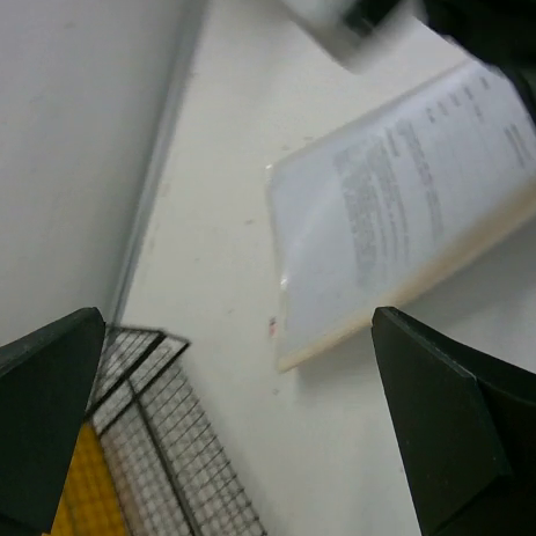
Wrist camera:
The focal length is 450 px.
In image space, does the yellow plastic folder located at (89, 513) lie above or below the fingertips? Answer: Below
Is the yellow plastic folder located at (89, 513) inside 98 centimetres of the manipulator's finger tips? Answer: Yes
